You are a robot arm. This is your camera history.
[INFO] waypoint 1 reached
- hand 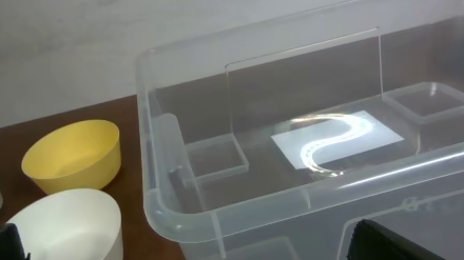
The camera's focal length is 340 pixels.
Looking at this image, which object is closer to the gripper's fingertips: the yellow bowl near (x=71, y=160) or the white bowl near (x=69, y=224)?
The white bowl.
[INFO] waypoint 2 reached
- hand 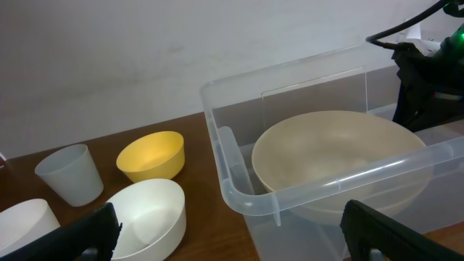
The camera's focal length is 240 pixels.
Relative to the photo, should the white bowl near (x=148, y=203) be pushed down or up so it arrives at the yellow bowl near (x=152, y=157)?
Up.
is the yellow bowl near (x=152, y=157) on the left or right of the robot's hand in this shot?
Left.
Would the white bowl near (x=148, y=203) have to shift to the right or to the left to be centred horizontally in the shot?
Right.
